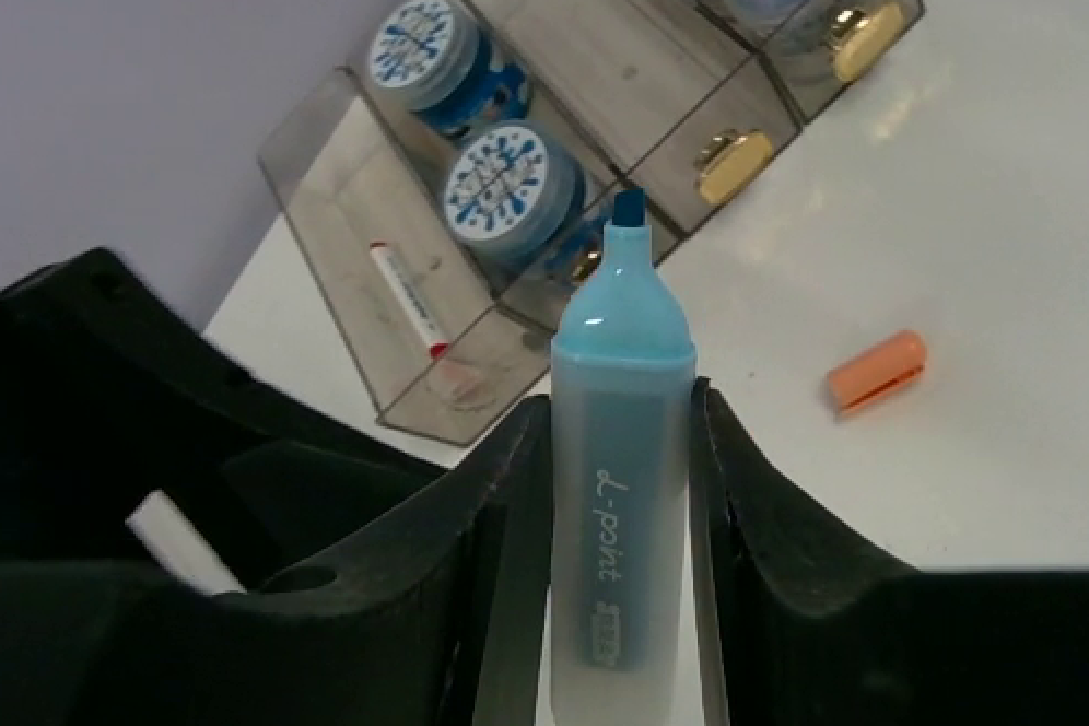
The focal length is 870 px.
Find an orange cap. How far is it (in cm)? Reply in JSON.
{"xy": [875, 368], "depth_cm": 34.3}
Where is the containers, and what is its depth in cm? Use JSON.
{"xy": [584, 1], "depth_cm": 52.1}
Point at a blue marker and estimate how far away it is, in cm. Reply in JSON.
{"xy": [617, 403], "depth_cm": 13.7}
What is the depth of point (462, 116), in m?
0.479
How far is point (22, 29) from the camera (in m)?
0.465
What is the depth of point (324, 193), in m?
0.560
